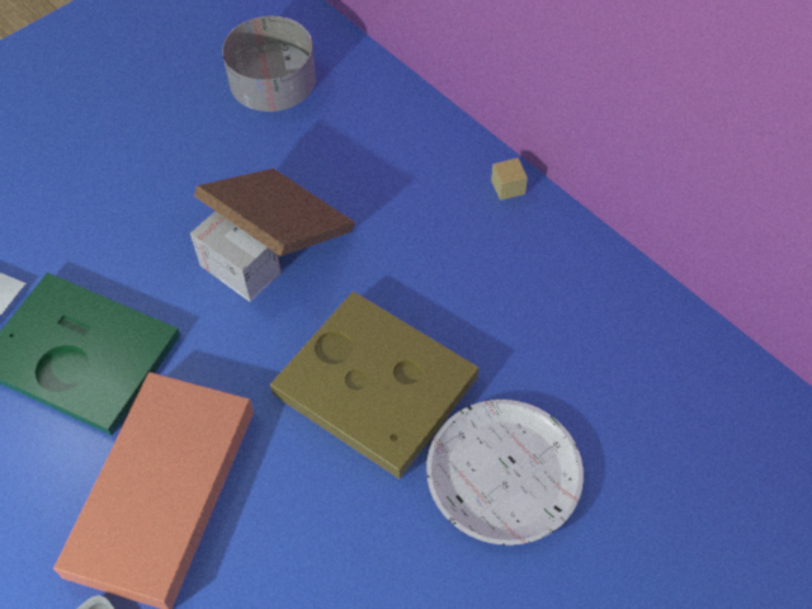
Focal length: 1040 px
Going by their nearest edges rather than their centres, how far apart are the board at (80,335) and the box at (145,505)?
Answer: about 0.8 cm
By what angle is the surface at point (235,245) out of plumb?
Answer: about 90°
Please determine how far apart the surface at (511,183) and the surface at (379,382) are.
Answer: about 26.9 cm
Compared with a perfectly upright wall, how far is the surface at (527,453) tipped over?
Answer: about 90°
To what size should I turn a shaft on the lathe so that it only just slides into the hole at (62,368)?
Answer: about 5.1 cm
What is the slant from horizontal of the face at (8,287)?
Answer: about 0°
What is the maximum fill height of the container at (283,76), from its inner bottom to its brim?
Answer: about 4.1 cm
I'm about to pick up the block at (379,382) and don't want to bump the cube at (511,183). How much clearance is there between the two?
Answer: about 19.2 cm
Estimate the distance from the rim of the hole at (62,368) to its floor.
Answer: about 1.0 cm
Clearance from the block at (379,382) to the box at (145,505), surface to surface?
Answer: about 2.5 cm
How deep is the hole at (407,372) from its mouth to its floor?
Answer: about 0.6 cm
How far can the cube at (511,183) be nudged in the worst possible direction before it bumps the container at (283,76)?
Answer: about 24.0 cm
